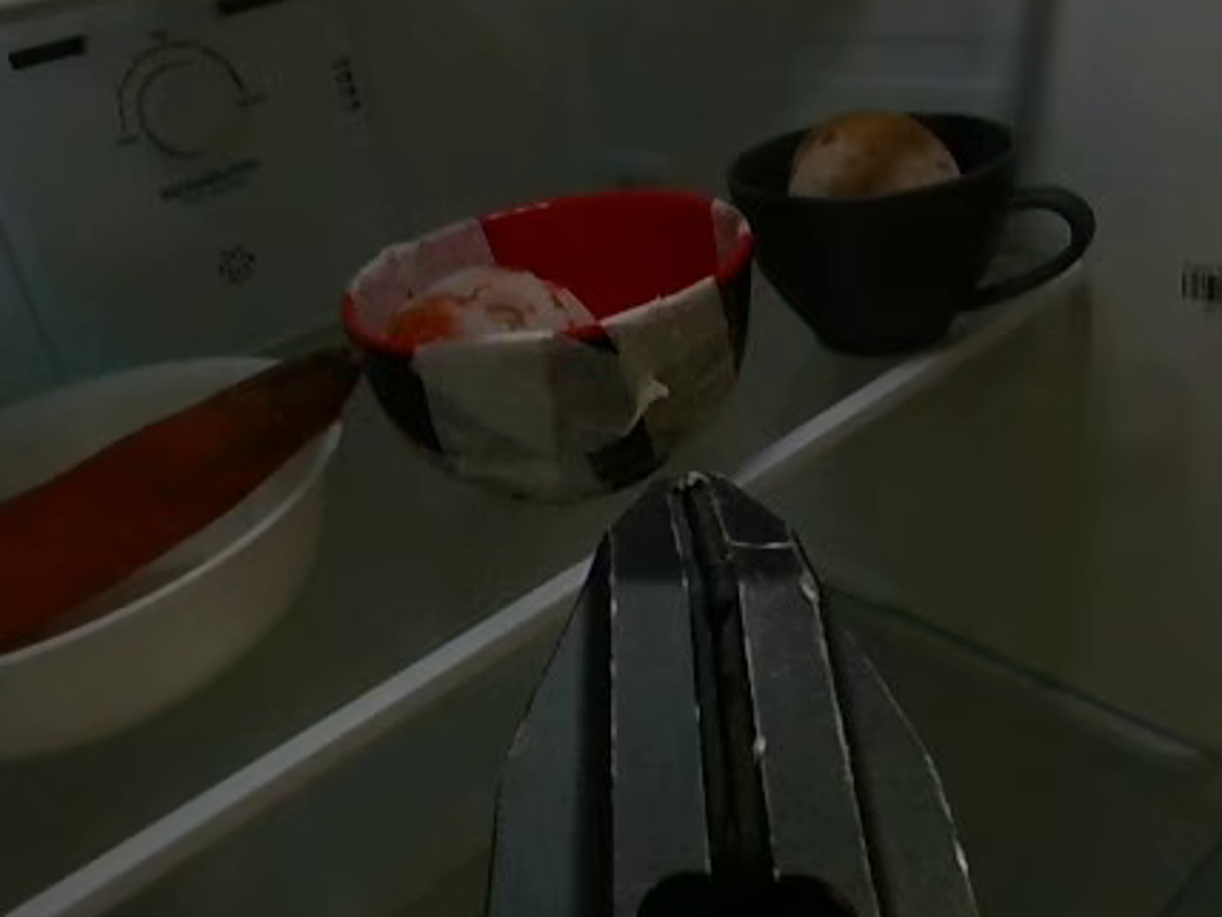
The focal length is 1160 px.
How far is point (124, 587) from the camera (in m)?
0.310
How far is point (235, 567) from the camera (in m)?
0.267
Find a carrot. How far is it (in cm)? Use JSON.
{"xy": [21, 564], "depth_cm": 30.4}
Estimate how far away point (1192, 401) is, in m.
0.427
